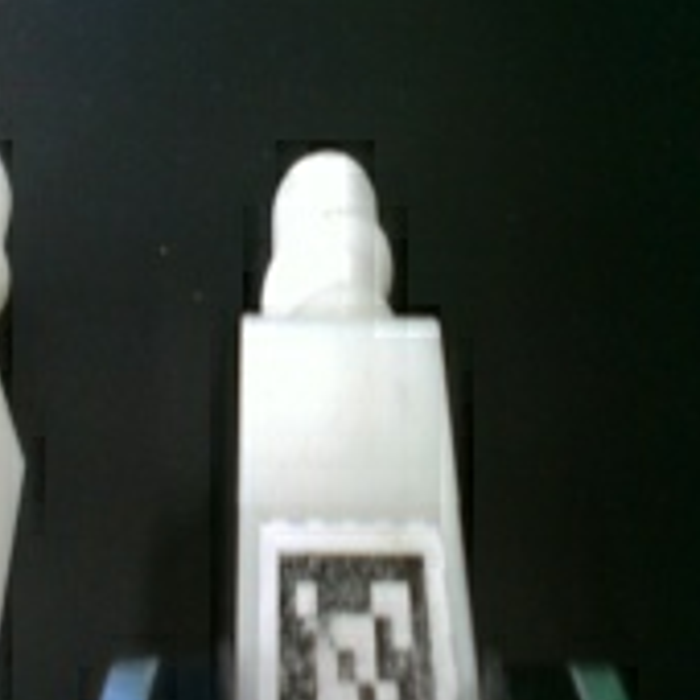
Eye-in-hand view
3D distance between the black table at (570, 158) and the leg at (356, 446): 9.8 centimeters.
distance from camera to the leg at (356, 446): 8.0 centimeters.
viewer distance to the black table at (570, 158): 15.7 centimeters.
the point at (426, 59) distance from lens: 16.3 centimeters.
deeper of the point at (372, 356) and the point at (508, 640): The point at (508, 640).
